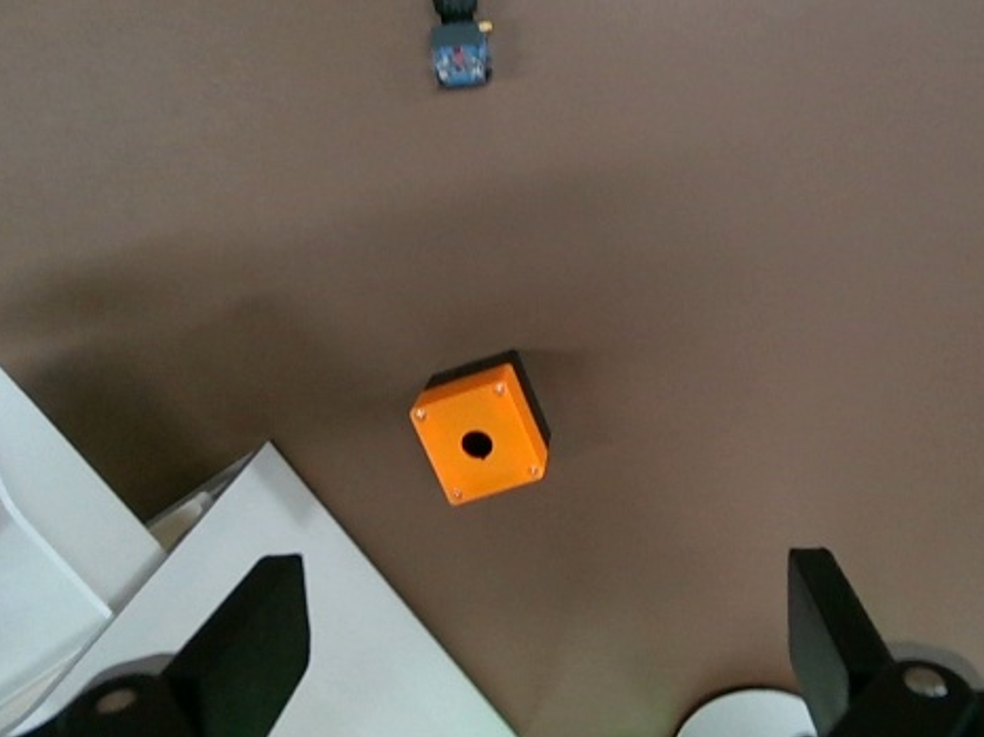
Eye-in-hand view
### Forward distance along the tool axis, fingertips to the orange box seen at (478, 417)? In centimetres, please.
Approx. 39.9 cm

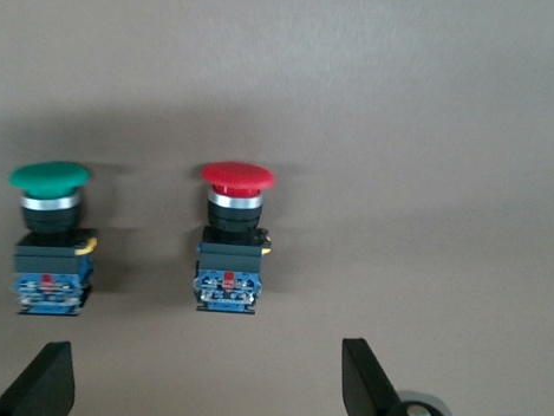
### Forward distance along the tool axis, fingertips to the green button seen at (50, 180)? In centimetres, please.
Approx. 7.7 cm

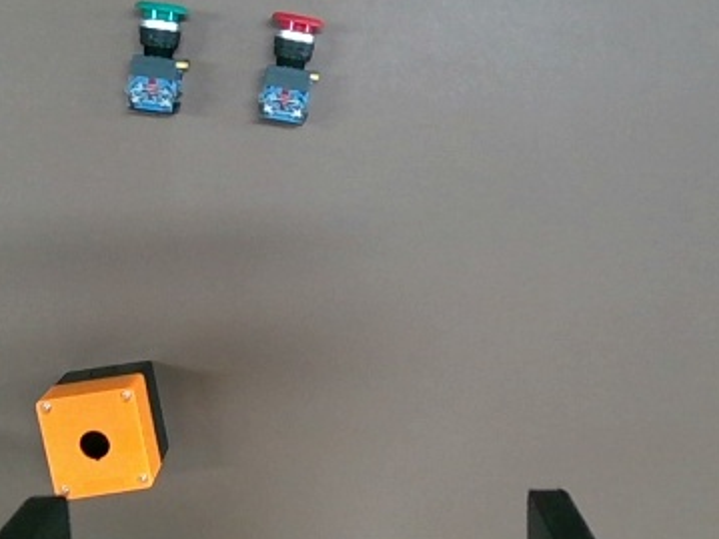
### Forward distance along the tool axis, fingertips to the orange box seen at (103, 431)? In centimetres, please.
Approx. 38.9 cm

